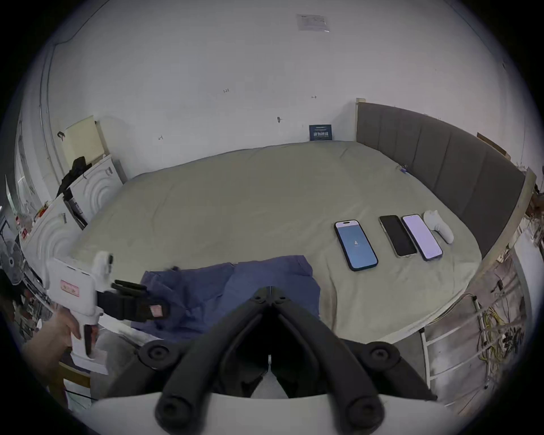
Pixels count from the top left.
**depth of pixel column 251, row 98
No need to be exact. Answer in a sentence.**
The depth at pixel column 251, row 98 is 916 millimetres.

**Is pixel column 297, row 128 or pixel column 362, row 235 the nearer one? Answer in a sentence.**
For pixel column 297, row 128 versus pixel column 362, row 235, closer to the camera is pixel column 362, row 235.

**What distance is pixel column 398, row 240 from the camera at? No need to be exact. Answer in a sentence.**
The camera sees pixel column 398, row 240 at a depth of 337 millimetres.

